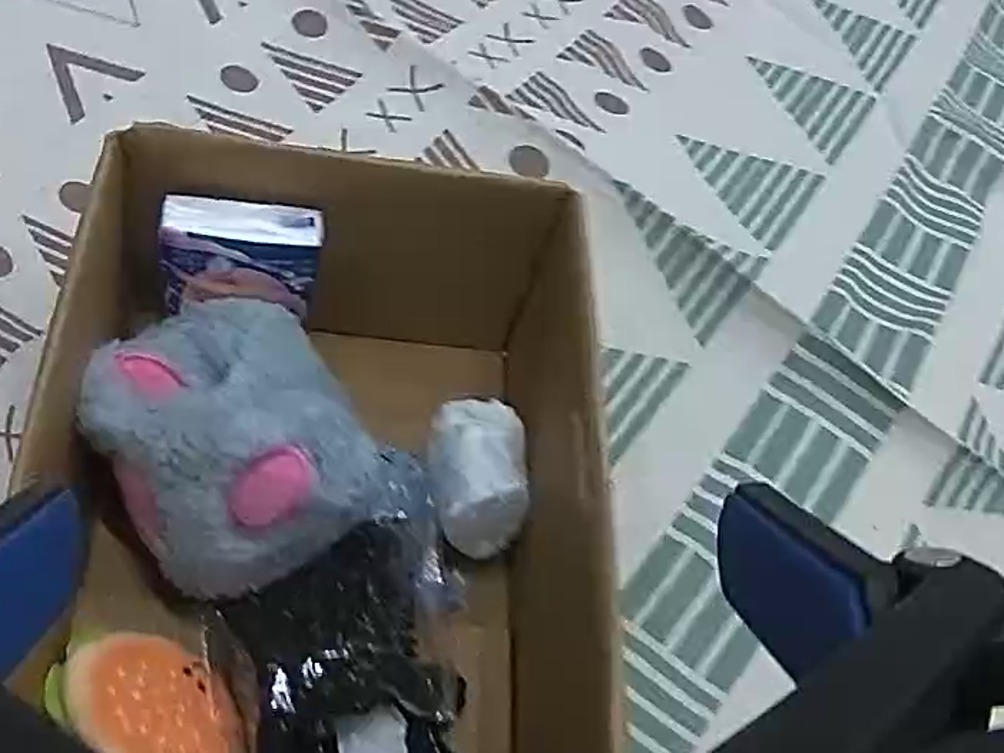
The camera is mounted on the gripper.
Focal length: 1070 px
If the grey plush toy were pushed to the right in the image, would it end up nearer the photo's centre?
Yes
If air were blown at the grey plush toy from the photo's middle outward, which way would the grey plush toy be pushed, right or left?
Left
